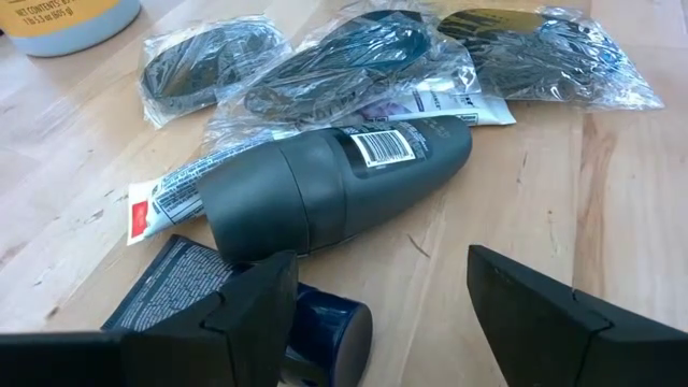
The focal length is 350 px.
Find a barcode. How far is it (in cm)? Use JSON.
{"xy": [383, 145], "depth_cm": 13.1}
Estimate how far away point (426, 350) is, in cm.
11.6
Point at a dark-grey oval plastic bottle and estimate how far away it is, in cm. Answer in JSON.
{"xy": [324, 183], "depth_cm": 11.8}
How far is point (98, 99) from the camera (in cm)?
23.9
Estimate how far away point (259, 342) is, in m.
0.074
